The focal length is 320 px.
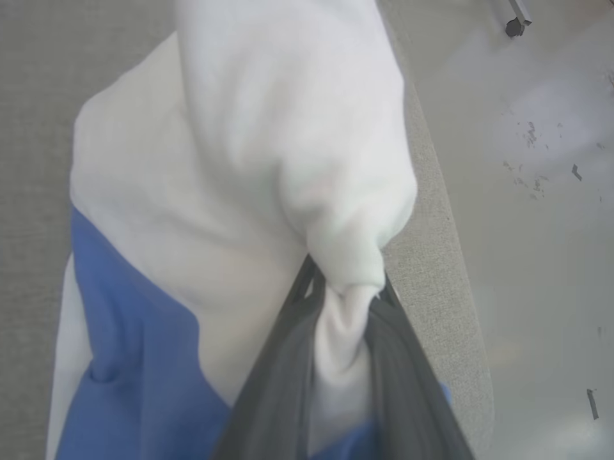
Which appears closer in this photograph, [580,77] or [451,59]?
[451,59]

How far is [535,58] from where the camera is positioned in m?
1.117

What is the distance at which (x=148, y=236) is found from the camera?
12.2 centimetres

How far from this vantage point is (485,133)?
84.9 cm

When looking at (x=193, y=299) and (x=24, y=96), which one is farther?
(x=24, y=96)

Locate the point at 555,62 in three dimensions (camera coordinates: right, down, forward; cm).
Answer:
(99.5, -67.5, 116.1)

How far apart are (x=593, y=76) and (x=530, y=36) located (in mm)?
368

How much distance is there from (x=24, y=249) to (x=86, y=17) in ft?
0.437

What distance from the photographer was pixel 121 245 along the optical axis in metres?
0.127

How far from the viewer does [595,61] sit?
4.205 feet

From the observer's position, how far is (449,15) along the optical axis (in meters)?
1.014

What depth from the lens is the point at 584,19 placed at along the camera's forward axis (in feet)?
4.519

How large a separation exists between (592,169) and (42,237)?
142.5cm

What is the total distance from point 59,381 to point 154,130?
0.108m

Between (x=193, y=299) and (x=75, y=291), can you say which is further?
(x=75, y=291)

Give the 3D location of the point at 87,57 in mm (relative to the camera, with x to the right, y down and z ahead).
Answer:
(-117, -92, 172)

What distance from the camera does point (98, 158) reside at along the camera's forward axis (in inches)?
5.23
